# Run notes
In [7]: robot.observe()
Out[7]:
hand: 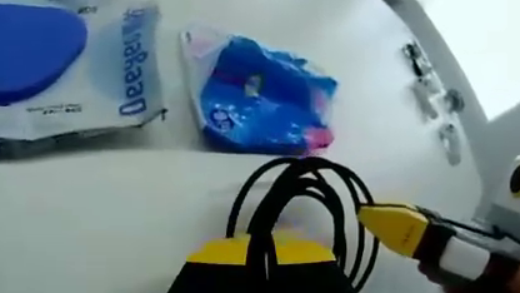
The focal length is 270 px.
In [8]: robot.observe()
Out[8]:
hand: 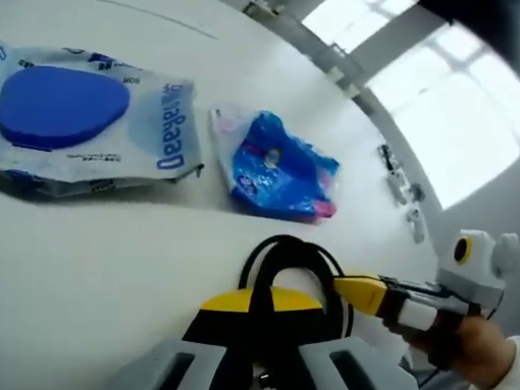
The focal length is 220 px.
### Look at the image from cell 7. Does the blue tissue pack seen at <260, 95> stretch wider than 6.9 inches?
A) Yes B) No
B)

